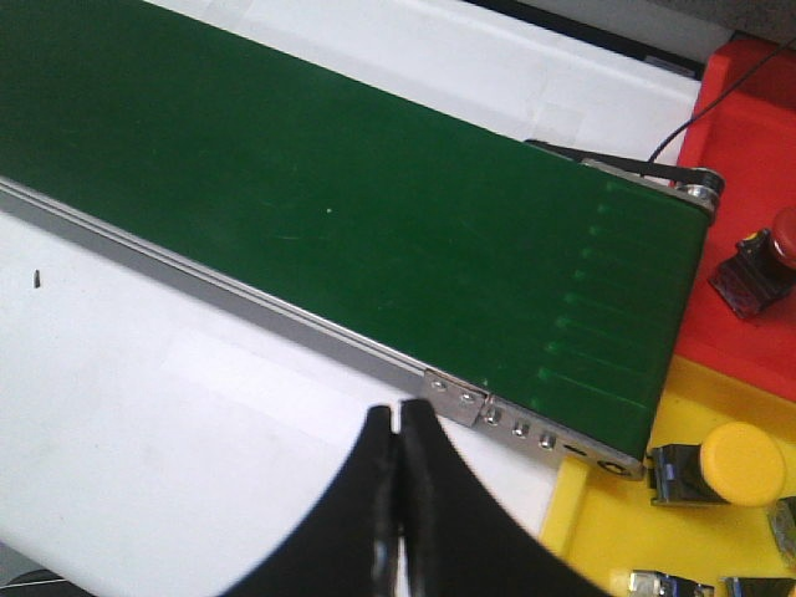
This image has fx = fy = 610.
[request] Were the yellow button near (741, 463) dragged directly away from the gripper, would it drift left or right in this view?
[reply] Right
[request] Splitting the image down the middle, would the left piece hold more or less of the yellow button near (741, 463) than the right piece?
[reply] Less
